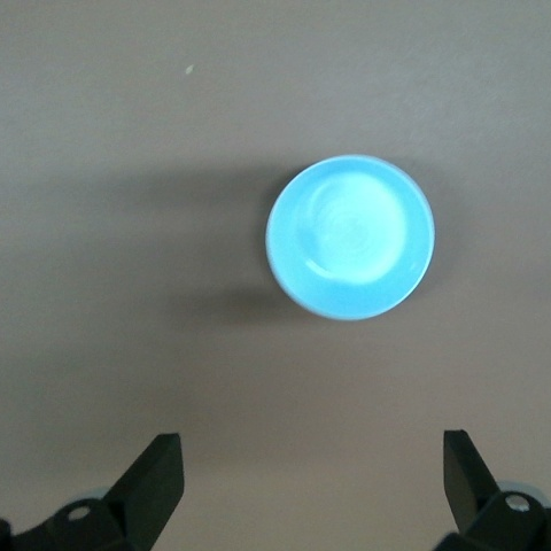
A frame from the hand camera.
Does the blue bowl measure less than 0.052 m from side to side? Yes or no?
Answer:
No
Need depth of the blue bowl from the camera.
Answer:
0.355 m
